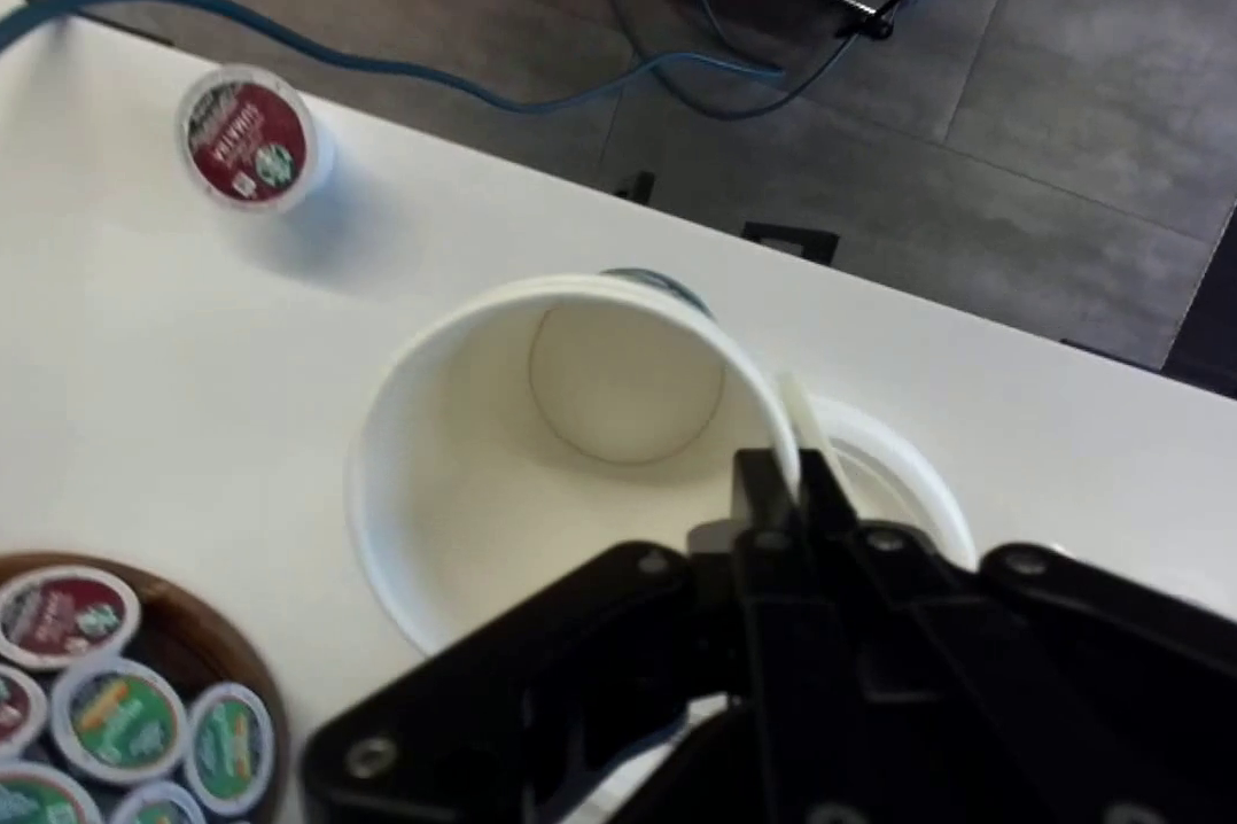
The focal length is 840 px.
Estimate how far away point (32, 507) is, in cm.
36.8
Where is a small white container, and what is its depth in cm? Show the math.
Position in the image: (257, 150)
Edges: (193, 183), (303, 100)
Apparent size = sqrt((303 - 193)^2 + (183 - 100)^2) = 138 px
True size ≈ 4.9 cm
Depth = focal length * true size / apparent size = 840 * 4.9 / 138 = 29.8 cm
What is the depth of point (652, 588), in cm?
11.4
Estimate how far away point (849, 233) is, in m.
1.22
